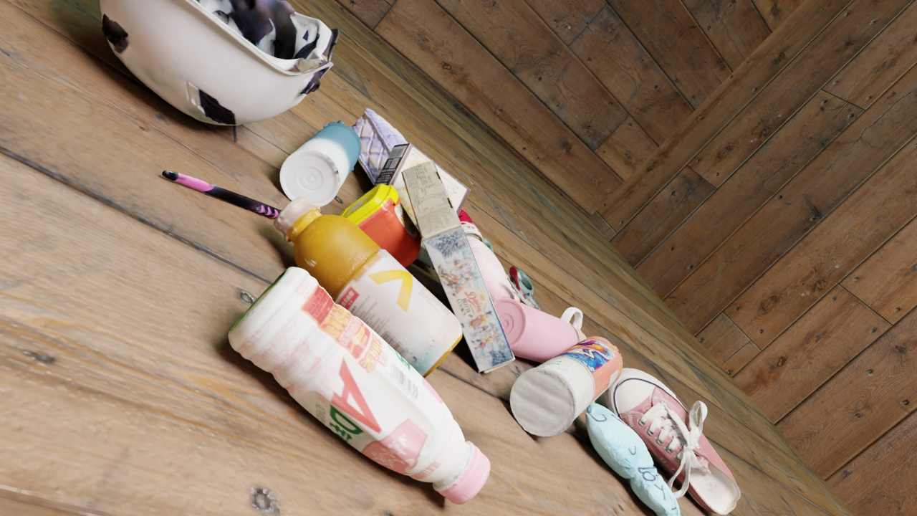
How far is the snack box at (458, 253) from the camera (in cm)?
73.4
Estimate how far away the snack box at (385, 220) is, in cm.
70.1
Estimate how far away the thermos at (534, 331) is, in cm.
86.4
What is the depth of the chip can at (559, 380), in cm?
76.0
